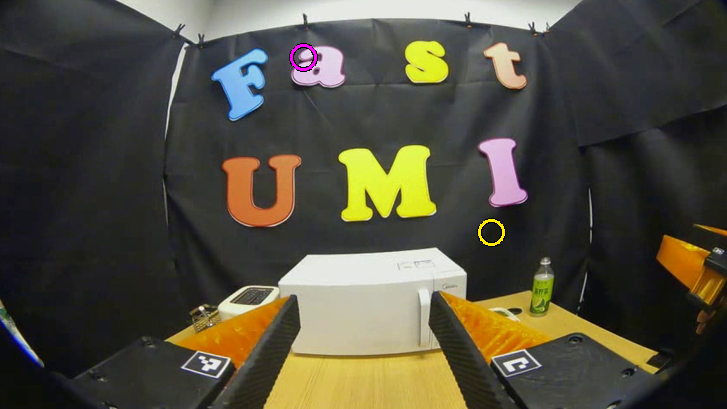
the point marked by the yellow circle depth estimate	0.902m
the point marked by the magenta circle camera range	0.960m
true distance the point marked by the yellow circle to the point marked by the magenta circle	1.067m
